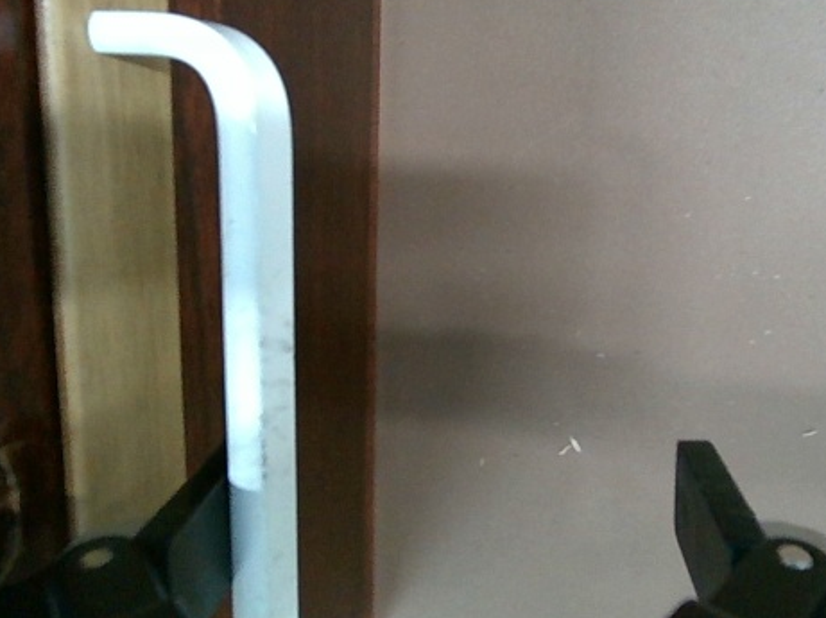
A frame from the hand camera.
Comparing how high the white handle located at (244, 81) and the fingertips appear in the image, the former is higher.
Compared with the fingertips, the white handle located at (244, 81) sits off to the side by 37 mm left.
